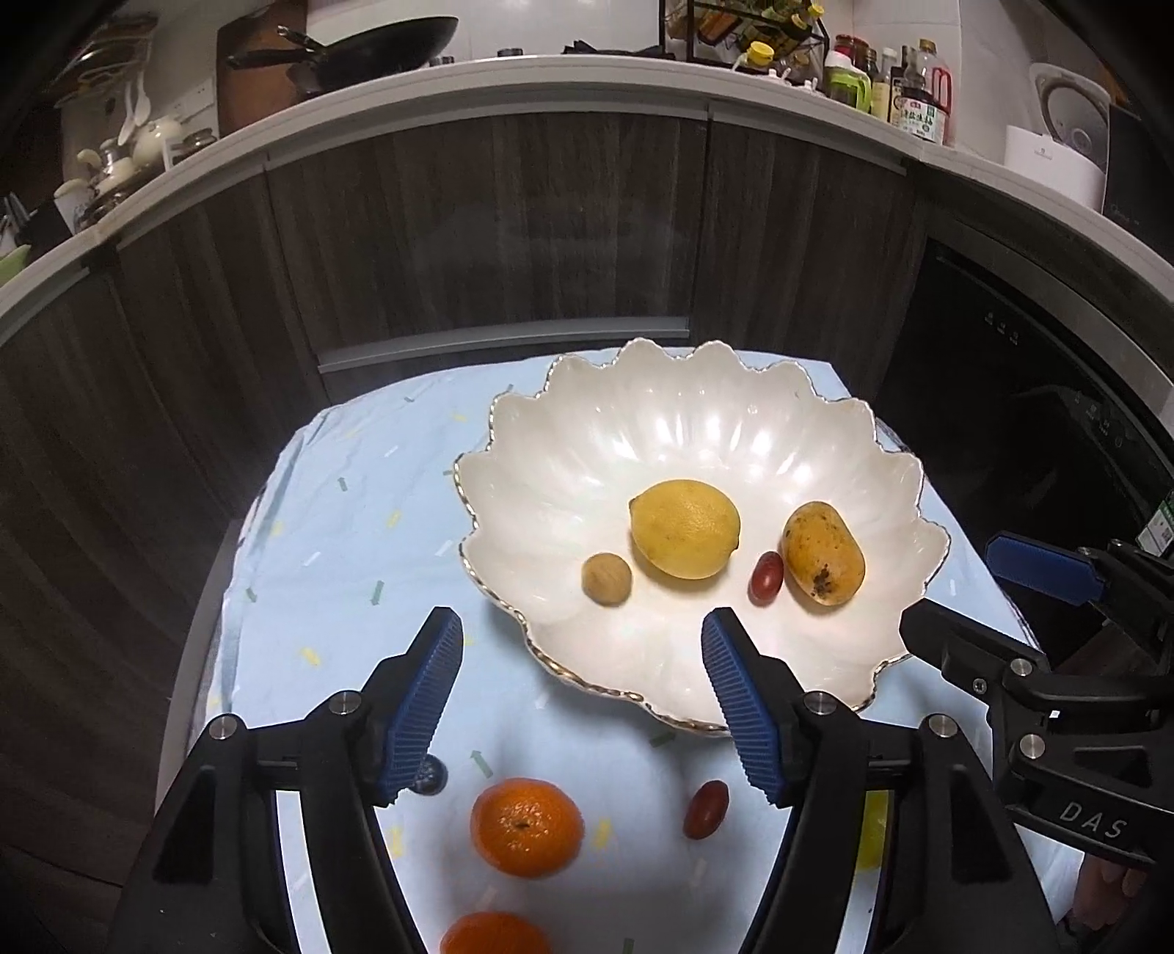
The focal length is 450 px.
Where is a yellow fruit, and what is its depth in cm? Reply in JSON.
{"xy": [687, 525], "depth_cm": 22.4}
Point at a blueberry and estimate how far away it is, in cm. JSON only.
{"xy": [434, 776], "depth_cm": 17.2}
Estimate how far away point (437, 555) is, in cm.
27.1
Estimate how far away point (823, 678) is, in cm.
18.7
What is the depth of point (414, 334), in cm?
59.4
